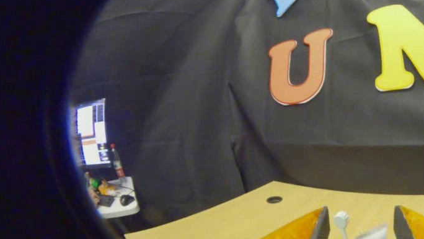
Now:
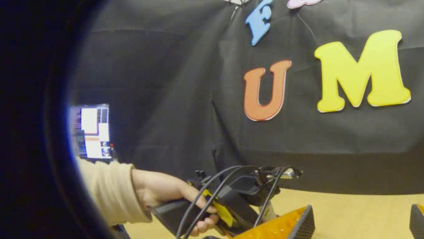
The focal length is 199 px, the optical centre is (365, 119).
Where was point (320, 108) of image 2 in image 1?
[378, 86]
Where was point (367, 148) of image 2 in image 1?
out of view
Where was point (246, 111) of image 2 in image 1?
[273, 93]
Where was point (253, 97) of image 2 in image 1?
[282, 75]
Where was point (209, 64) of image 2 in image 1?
[225, 42]
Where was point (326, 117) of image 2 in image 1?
[387, 97]
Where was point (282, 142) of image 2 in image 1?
[326, 131]
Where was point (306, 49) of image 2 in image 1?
[353, 14]
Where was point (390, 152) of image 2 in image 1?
out of view
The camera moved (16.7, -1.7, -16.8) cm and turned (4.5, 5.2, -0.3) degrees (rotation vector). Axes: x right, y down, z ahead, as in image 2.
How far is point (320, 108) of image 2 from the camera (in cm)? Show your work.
In image 1: (378, 86)
Lens distortion: too large to triangulate
Depth by eye ~ 76.0 cm
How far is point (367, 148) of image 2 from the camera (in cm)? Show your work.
In image 1: out of view, so can't triangulate
Depth by eye ~ 67.3 cm
